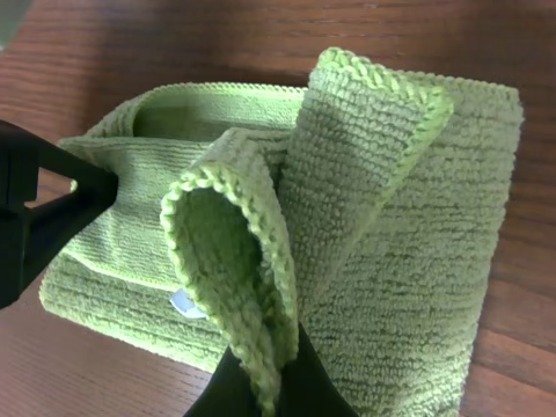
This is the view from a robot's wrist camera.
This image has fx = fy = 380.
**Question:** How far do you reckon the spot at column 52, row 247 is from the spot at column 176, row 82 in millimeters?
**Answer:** 92 millimetres

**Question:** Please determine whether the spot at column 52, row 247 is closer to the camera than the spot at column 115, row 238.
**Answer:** yes

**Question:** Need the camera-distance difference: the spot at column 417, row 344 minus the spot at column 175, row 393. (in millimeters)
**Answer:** -59 millimetres

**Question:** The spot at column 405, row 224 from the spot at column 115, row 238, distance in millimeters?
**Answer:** 134 millimetres

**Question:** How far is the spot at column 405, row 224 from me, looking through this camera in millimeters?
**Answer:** 118 millimetres

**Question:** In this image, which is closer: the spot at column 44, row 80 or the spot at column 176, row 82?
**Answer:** the spot at column 176, row 82

